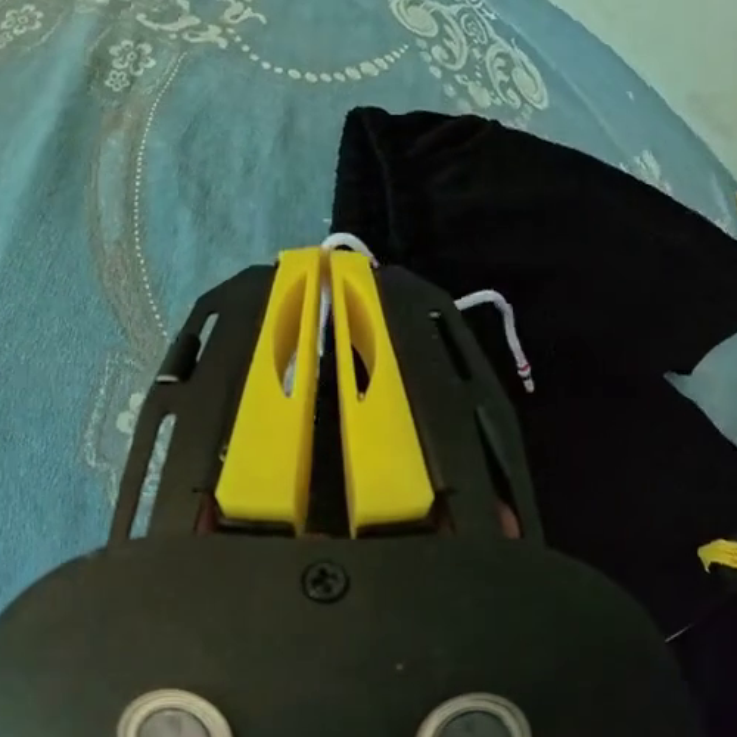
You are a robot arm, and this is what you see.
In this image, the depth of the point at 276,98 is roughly 375 millimeters.
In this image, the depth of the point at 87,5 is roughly 276 millimeters.
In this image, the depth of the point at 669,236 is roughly 645 millimeters.
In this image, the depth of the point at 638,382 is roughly 527 millimeters.
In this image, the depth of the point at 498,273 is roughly 432 millimeters.
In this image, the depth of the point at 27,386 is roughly 249 millimeters.
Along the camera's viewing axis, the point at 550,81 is 631 millimeters out.
